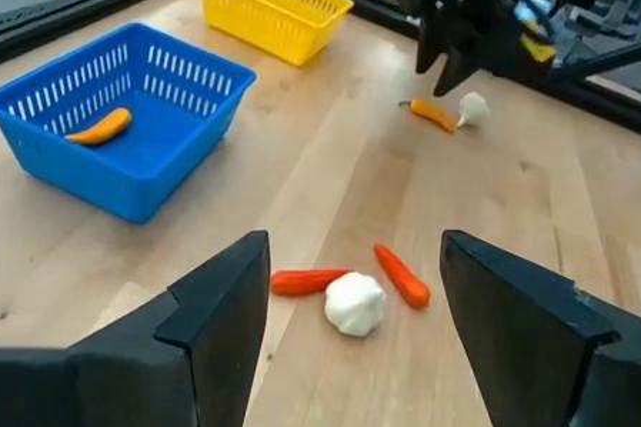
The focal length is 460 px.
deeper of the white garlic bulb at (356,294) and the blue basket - The blue basket.
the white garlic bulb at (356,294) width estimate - 3.5 centimetres.
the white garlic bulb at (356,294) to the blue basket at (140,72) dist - 25.7 centimetres.
